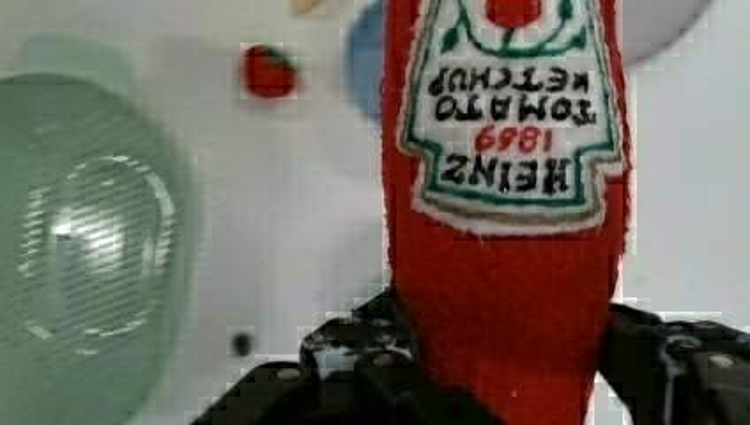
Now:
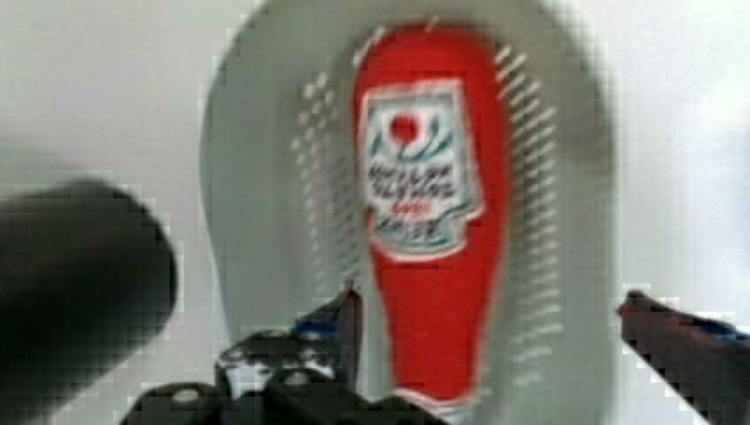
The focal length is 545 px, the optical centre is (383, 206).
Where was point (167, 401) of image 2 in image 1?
on the gripper
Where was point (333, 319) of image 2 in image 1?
on the gripper
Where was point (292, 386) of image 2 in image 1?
on the gripper
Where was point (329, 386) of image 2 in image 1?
on the gripper
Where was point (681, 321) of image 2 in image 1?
on the gripper
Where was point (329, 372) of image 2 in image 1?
on the gripper
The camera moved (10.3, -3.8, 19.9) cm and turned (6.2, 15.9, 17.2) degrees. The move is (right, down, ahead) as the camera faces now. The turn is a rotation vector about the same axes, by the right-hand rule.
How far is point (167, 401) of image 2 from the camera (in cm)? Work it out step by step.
Match in image 1: it moves with the camera, so can't triangulate
Depth ~ 9.3 cm
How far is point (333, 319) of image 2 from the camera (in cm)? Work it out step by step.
Match in image 1: it moves with the camera, so can't triangulate
Depth ~ 13.3 cm
